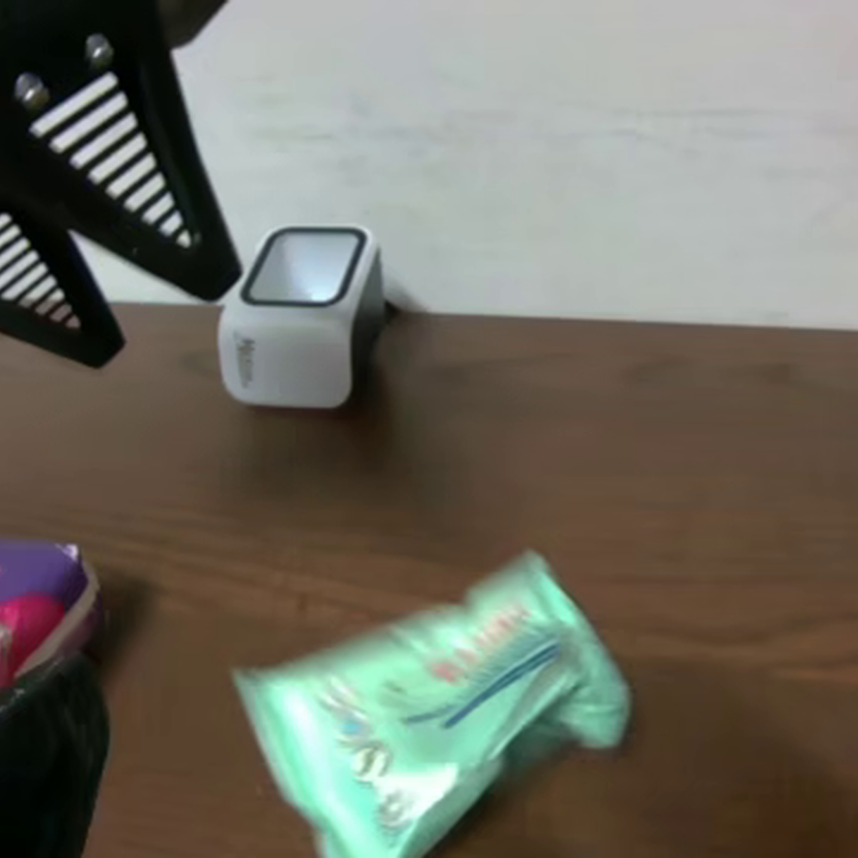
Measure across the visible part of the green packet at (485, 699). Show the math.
Actual span ≈ 12.8 cm
Endpoints: (279, 784), (605, 651)
Span in the image = √((605 - 279)² + (784 - 651)²) = 352 px
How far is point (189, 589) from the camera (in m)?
0.36
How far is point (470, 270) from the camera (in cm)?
60.9
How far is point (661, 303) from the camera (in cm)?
59.3
